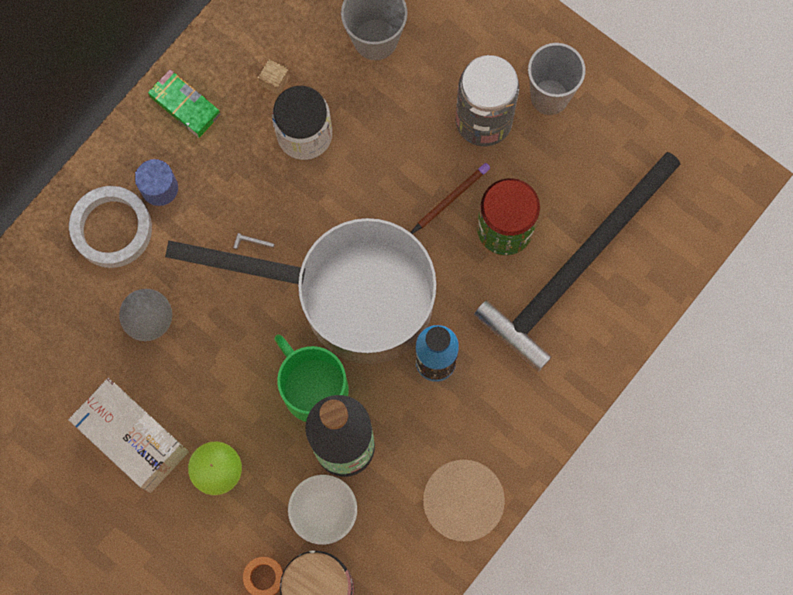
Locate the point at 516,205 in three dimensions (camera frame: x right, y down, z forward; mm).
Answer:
(149, -114, 1918)

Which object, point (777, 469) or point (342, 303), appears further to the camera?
point (777, 469)

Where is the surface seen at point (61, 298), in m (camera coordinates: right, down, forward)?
(-0.435, 0.002, 2.011)

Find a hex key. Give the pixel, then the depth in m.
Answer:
[251, 240], 2.019 m

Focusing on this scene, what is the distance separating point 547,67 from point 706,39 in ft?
2.841

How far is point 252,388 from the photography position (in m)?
1.983

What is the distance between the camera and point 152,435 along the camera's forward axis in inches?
74.48

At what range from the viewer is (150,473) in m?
1.882

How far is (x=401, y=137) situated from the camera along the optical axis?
2.054 metres

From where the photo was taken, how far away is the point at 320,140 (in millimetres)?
1995

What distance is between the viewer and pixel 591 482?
8.621 feet

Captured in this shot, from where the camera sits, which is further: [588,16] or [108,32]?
[588,16]

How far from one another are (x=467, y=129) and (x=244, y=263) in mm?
343

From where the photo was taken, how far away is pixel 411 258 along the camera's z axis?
79.30 inches

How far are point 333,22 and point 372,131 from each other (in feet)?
0.537

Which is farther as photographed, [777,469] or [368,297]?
[777,469]

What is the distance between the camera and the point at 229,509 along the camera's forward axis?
1.951 metres

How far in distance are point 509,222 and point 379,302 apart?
209mm
